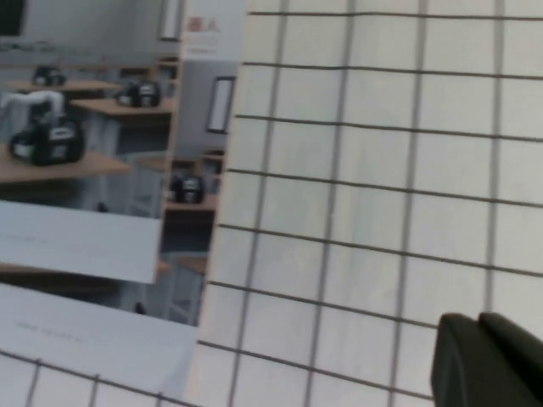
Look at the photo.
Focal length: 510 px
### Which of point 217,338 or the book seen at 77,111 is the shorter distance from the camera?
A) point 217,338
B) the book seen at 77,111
A

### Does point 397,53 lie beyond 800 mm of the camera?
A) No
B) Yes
A

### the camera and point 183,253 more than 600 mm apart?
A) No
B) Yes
A

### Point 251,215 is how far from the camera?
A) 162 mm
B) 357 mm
B

